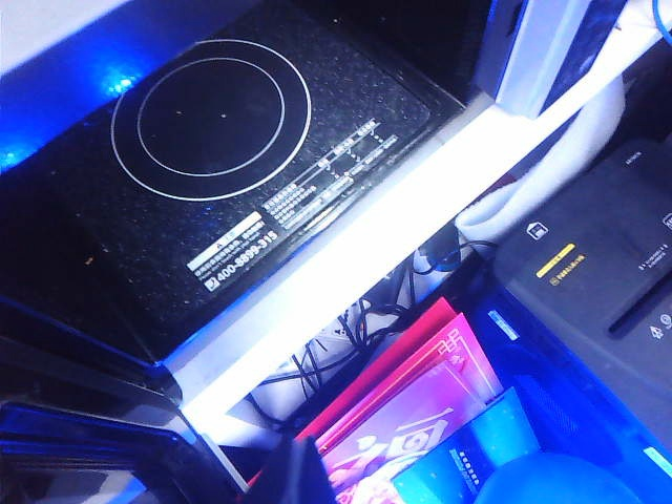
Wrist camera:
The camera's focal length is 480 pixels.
Q1. distance from the spot at (442, 216) to the spot at (264, 362), in centimetres? Number only.
A1. 19.1

Q2. From this vantage point, how far off is the spot at (442, 216), in centimetres? Number only.
A2. 40.8

Q3. Which sits further from the lens, the spot at (131, 166) or the spot at (152, 437)?
A3. spot at (131, 166)

Q4. What depth would a depth sensor at the camera report for the spot at (83, 278), in centimetres? Number only.
A4. 32.4

